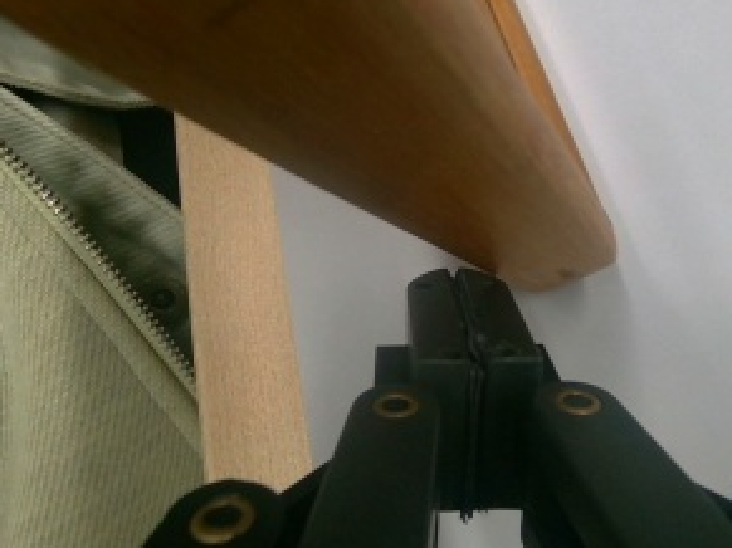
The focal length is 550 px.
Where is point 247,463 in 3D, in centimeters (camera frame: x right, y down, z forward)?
(-2.9, 4.7, 13.7)

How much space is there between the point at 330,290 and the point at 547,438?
9.0 cm

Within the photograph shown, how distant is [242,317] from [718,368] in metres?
0.12

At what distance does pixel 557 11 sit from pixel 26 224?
16.6 centimetres

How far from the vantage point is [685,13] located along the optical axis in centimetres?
15.4

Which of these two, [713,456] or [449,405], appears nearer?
[449,405]

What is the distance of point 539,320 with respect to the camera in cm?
13.1

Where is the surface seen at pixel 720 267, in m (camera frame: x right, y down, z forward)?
(0.093, -0.002, 0.136)

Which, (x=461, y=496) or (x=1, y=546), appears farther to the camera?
(x=1, y=546)

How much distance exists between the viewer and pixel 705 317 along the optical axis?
134mm

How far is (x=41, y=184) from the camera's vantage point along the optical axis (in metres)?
0.16

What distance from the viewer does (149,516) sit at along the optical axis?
0.489 feet

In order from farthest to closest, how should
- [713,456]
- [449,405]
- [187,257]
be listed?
1. [187,257]
2. [713,456]
3. [449,405]

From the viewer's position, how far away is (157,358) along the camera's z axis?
0.16m

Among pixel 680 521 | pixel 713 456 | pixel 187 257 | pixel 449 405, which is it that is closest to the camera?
pixel 680 521

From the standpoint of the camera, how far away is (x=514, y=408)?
76 mm

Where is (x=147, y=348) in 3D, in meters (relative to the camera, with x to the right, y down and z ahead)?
(-0.062, 0.021, 0.160)

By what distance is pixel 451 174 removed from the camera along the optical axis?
0.216ft

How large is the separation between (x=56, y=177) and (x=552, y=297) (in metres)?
0.15

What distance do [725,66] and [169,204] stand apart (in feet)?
0.58

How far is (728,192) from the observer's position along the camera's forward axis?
14.0cm

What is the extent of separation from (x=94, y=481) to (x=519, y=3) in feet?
0.60

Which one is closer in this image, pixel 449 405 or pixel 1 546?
pixel 449 405
